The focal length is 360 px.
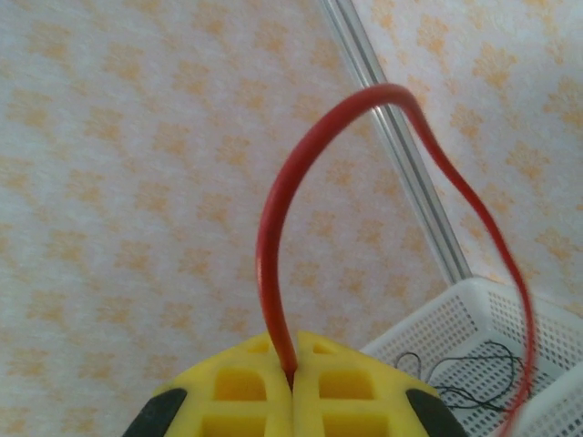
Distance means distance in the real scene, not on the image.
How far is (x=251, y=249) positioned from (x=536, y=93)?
43.7 cm

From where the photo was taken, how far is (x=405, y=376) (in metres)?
0.068

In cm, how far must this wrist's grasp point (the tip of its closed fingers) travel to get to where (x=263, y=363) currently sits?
2.2

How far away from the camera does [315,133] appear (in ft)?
0.198

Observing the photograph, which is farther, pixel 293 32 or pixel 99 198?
pixel 293 32

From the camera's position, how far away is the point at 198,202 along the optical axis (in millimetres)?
562

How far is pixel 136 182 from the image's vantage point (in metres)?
0.535

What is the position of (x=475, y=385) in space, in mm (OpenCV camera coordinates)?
(296, 280, 581)

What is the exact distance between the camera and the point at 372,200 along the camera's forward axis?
640mm

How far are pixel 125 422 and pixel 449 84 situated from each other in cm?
71.5

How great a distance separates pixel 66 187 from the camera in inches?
20.16

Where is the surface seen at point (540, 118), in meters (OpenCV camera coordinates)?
(0.265, -0.105, 0.381)

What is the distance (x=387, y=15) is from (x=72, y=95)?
1.507 ft

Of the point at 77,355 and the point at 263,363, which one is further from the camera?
the point at 77,355

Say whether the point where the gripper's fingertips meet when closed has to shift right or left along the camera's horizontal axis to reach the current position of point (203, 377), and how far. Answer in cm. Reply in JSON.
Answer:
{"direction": "left", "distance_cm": 1.8}

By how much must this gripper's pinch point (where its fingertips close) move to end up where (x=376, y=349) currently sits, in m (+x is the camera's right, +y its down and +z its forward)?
(0.146, 0.205, 0.543)

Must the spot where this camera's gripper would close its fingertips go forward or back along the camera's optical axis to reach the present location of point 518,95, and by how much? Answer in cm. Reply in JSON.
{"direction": "forward", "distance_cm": 29.5}

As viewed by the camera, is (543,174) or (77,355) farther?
(77,355)

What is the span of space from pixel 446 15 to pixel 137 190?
47.8 centimetres

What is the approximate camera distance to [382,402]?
60mm

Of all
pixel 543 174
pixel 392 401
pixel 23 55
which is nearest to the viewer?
pixel 392 401

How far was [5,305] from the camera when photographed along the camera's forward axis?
512 millimetres

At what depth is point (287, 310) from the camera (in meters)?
0.626

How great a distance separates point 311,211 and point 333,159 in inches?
3.79

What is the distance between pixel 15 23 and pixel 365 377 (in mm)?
626

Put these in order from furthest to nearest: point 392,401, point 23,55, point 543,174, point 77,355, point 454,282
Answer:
point 454,282, point 77,355, point 23,55, point 543,174, point 392,401

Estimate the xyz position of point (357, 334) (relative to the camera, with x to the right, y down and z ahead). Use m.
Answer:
(0.118, 0.225, 0.670)
